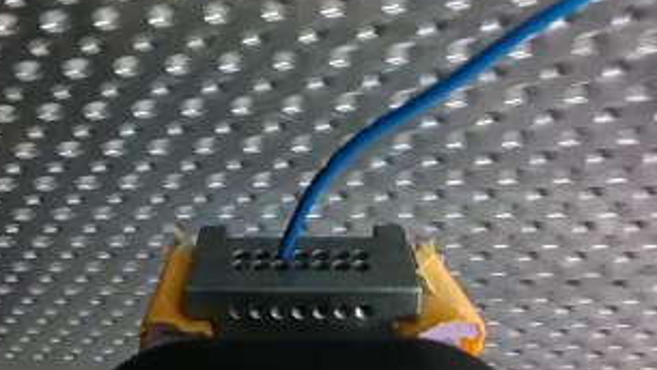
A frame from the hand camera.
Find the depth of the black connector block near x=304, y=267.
115 mm
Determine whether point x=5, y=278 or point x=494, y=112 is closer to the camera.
Point x=494, y=112
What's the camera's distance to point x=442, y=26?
216 mm
